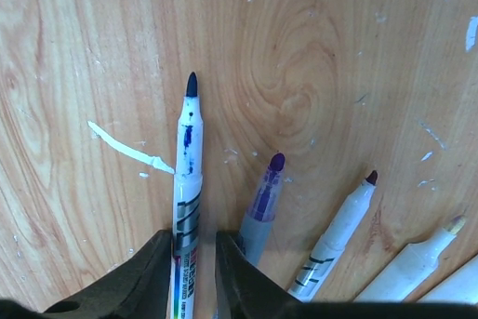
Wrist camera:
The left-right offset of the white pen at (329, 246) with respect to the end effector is fifty-two millimetres to the right.
